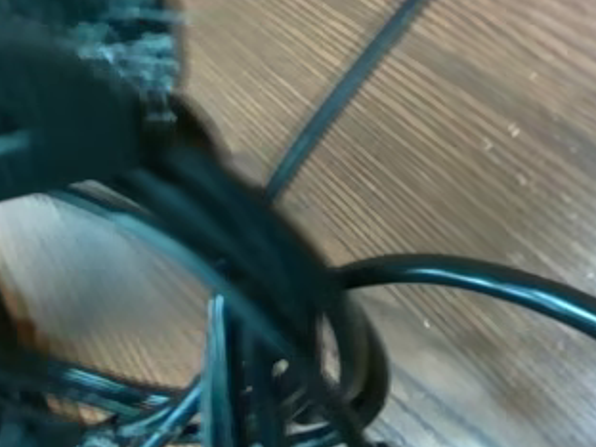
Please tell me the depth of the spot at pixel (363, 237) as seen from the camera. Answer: About 27 cm.
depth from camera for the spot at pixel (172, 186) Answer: Looks like 8 cm.
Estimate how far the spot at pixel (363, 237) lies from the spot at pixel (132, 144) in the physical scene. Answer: Looks like 20 cm.
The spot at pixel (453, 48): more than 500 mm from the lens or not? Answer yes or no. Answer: no
